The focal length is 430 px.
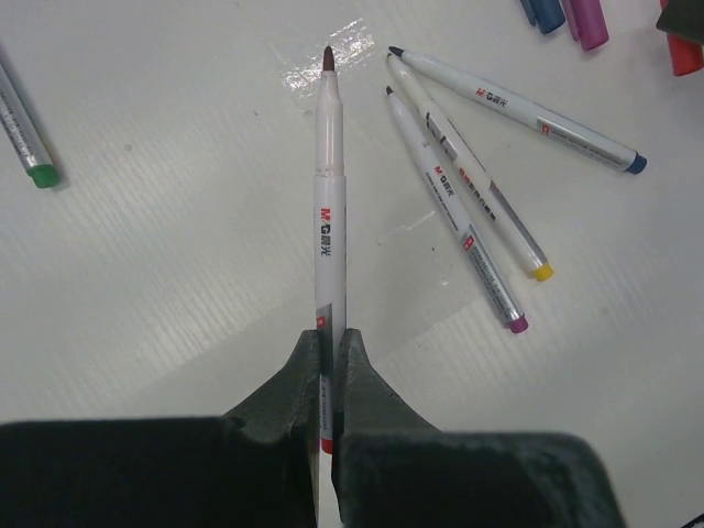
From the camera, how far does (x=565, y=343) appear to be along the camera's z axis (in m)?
0.216

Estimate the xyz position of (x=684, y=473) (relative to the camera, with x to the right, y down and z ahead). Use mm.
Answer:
(174, 109, 225)

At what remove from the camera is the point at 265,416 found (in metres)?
0.080

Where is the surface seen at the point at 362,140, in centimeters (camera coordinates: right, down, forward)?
(0.2, -6.0, 20.2)

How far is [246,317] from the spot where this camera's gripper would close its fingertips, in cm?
7.1

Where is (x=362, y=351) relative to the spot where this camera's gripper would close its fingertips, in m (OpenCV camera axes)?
(0.010, 0.001, -0.018)

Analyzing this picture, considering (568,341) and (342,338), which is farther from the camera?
(568,341)

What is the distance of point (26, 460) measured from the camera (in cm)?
3.2

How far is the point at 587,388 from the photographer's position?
21.8 cm

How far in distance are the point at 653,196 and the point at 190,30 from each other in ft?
0.782

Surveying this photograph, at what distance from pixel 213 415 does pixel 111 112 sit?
14.9 cm

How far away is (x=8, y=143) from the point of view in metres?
0.191

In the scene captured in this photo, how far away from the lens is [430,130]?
0.202 m

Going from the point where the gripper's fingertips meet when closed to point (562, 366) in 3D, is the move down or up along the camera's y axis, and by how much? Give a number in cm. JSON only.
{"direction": "down", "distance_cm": 2.6}

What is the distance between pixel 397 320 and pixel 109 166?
0.501ft

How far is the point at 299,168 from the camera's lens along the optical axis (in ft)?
0.659

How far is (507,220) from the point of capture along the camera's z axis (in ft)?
0.661

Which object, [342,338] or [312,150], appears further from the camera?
[312,150]

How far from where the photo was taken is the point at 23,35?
0.189 m

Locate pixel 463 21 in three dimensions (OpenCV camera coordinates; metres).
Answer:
(0.050, -0.117, 0.202)

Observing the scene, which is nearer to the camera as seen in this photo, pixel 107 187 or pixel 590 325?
pixel 107 187

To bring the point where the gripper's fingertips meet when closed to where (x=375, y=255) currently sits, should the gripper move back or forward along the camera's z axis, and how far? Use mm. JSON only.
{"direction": "forward", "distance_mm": 58}

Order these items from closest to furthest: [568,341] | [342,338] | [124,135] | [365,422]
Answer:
[365,422] < [342,338] < [124,135] < [568,341]

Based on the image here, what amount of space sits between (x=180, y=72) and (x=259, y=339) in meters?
0.129

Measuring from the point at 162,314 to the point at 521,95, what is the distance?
20.2 centimetres

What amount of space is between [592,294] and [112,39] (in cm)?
25.9

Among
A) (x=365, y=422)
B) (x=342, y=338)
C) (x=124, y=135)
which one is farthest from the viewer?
(x=124, y=135)
